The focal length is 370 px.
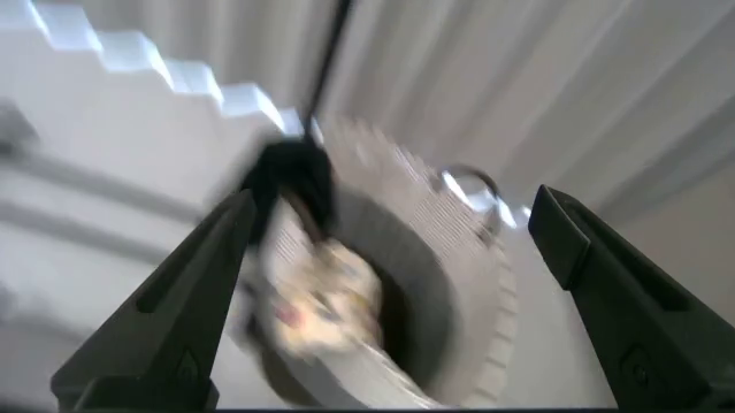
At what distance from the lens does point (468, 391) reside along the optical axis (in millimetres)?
481

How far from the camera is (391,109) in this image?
120.5 cm

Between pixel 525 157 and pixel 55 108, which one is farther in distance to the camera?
pixel 525 157

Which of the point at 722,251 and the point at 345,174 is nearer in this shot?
the point at 345,174

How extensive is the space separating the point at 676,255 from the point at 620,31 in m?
0.657

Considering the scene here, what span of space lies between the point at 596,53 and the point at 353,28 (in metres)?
0.676

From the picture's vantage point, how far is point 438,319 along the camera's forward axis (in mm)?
733

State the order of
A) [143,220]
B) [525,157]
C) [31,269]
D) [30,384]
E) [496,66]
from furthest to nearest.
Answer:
1. [525,157]
2. [496,66]
3. [143,220]
4. [31,269]
5. [30,384]

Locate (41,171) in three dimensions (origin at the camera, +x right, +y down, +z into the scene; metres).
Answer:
(-0.811, -0.086, 0.902)

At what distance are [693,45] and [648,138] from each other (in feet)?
0.914

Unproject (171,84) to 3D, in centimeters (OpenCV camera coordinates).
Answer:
(-66.7, -41.5, 124.4)

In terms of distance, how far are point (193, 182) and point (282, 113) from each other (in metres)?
0.391

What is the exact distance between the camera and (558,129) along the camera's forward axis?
46.61 inches

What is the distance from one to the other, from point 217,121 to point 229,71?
6.53 inches

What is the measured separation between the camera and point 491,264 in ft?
2.055

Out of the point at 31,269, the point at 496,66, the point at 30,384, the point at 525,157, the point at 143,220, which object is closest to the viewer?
the point at 30,384

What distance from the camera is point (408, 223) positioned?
0.790 meters

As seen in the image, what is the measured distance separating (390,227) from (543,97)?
0.679 m

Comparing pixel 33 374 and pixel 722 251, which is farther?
pixel 722 251

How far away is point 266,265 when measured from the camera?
593mm

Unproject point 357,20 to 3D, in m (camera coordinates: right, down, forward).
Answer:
(-0.031, -0.527, 1.042)

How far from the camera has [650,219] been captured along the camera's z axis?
3.896 feet

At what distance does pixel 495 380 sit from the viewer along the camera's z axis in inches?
18.80
